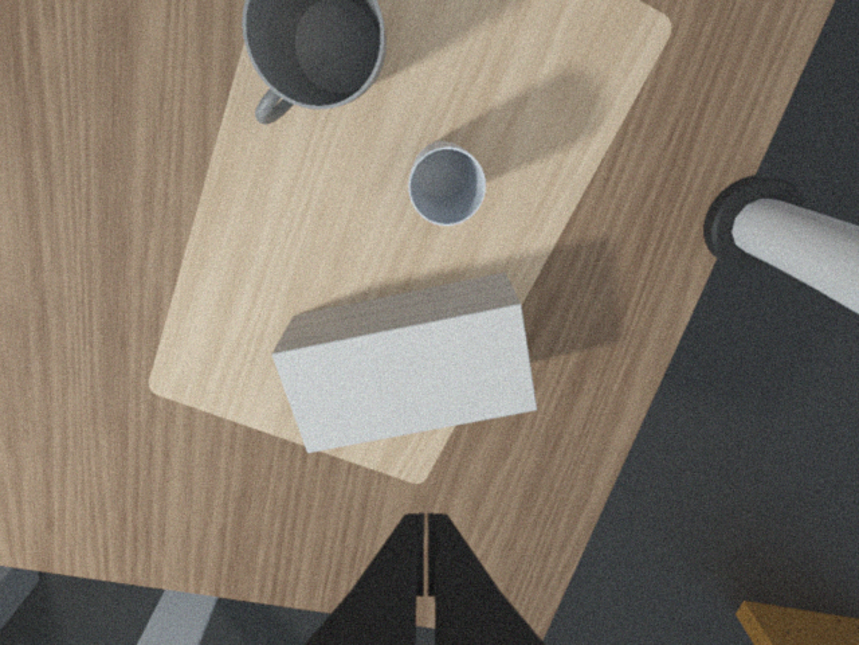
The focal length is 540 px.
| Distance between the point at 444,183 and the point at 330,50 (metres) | 0.151 |
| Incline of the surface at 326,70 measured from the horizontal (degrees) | 0 |
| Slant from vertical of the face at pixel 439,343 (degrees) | 90 |
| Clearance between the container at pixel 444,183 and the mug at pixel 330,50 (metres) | 0.061 |
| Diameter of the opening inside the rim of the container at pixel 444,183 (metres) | 0.057 |
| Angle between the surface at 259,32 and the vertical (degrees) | 2 |
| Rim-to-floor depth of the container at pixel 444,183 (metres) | 0.100 |
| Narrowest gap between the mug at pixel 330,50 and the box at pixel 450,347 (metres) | 0.185 |
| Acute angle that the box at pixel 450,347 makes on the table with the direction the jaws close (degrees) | 12 |
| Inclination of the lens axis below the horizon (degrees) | 67 |
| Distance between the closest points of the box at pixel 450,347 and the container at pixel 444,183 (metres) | 0.083 |
